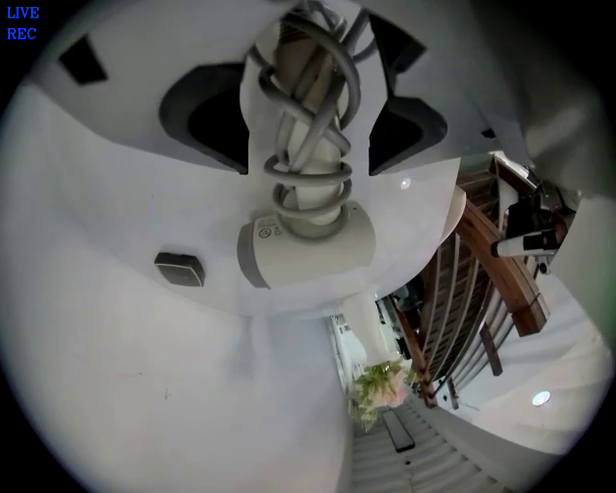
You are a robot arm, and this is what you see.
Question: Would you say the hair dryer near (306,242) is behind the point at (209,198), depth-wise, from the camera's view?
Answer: no

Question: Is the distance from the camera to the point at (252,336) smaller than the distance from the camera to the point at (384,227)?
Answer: no

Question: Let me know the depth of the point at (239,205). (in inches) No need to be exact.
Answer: 5

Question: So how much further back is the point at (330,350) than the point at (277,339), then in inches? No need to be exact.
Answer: 48

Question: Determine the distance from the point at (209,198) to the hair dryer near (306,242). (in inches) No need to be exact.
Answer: 4

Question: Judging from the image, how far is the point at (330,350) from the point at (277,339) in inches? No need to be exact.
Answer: 68

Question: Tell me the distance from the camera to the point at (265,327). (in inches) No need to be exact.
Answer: 22

